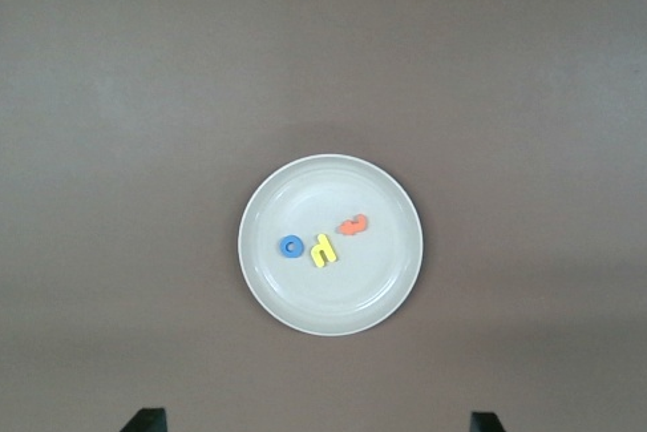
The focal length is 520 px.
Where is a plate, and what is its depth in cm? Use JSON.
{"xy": [331, 241], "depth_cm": 57.5}
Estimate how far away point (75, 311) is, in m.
0.593
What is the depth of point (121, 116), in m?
0.561
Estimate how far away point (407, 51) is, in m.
0.549
